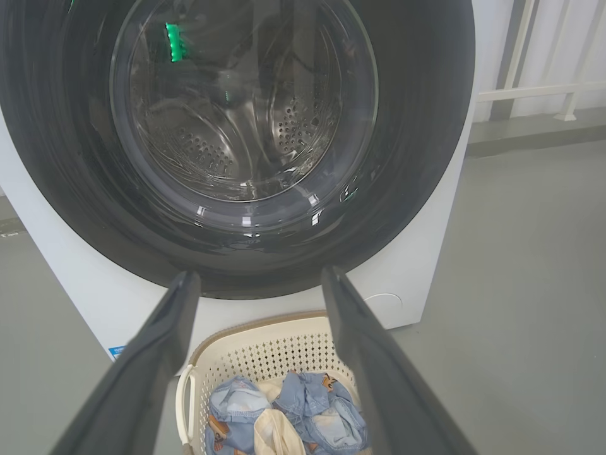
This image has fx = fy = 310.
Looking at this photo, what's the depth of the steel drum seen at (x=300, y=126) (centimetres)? 42.4 cm
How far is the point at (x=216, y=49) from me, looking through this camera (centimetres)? 33.7 cm
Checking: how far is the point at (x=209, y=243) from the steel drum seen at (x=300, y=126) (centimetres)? 19.8 cm
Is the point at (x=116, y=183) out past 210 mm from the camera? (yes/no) yes
